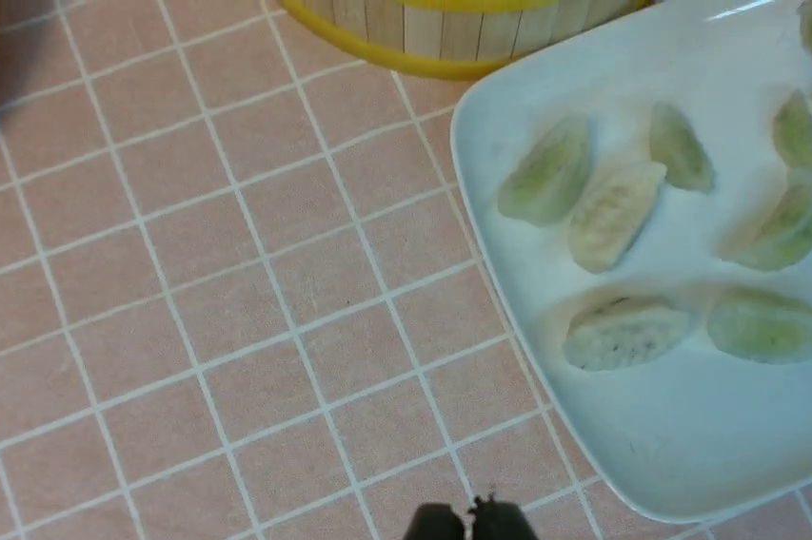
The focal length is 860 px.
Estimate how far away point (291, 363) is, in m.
0.403
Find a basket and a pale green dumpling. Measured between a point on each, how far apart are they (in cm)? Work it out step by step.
Basket: at (441, 39), depth ≈ 40.5 cm
Pale green dumpling: at (543, 186), depth ≈ 40.9 cm
Offset across the image ≈ 8.4 cm
Depth offset = 40.9 - 40.5 = 0.4 cm
Straight-line distance = √(offset across the image² + depth offset²) = √(8.4² + 0.4²) = 8.4 cm
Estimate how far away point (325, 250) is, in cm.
41.5
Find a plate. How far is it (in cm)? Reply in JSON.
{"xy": [707, 431], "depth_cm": 40.4}
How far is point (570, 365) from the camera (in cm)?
40.0
